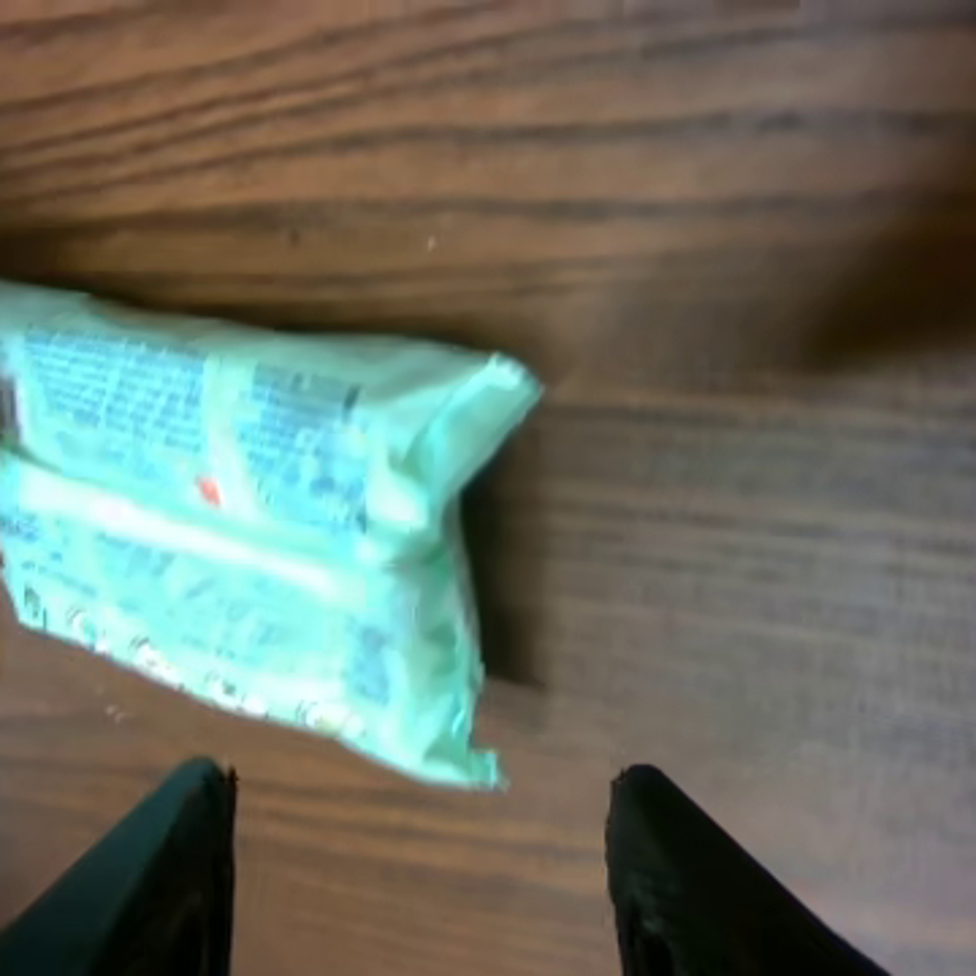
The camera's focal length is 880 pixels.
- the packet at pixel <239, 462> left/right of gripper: Left.
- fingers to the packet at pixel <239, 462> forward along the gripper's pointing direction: 48 mm.
